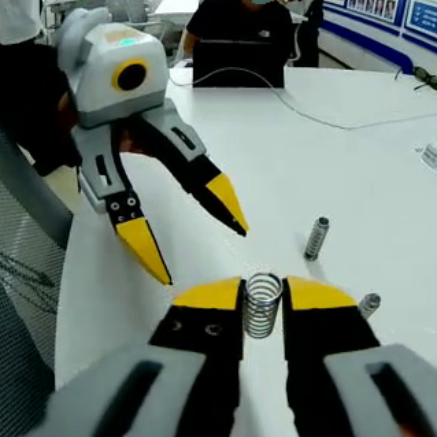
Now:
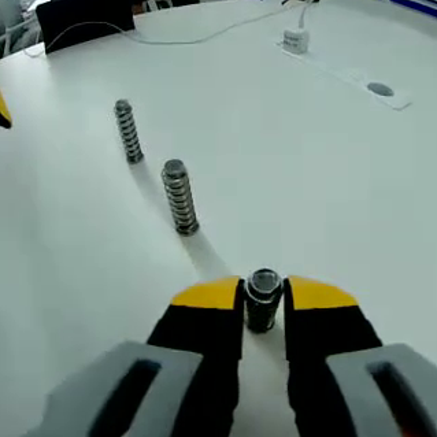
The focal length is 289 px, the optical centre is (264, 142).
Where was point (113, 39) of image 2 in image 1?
[263, 93]
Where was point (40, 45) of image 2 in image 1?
[186, 75]
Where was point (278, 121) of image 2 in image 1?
[417, 243]
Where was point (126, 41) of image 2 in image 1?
[277, 101]
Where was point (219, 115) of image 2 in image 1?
[375, 227]
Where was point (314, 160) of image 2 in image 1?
out of view
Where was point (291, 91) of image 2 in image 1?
[427, 211]
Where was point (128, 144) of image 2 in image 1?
[312, 247]
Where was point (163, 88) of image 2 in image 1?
[326, 182]
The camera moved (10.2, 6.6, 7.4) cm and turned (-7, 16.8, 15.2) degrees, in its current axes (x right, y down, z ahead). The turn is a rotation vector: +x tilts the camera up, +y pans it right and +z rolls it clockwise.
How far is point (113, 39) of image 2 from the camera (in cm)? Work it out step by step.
Match in image 1: (263, 93)
Lens distortion: too large to triangulate
Estimated depth ≈ 53.9 cm
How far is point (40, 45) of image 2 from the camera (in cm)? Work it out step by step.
Match in image 1: (186, 75)
Lens distortion: too large to triangulate
Estimated depth ≈ 55.1 cm
